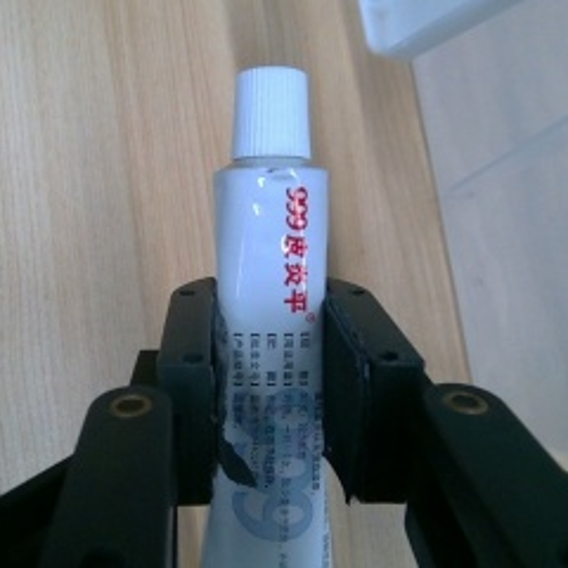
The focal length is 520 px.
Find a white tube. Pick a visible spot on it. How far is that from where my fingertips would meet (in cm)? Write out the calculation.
Where the fingertips would meet: pixel (266, 314), depth ≈ 11.2 cm
White tube: pixel (266, 526), depth ≈ 9.1 cm
Ahead = object depth − fingertip depth = 9.1 − 11.2 = -2.1 cm
Right of the fingertips ≈ -0.2 cm
Down from the fingertips ≈ 3.7 cm
Distance = √(ahead² + right² + down²) = √((-2.1)² + (-0.2)² + 3.7²) = 4.3 cm
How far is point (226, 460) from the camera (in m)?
0.09
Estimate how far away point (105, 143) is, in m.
0.18
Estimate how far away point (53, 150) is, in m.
0.17
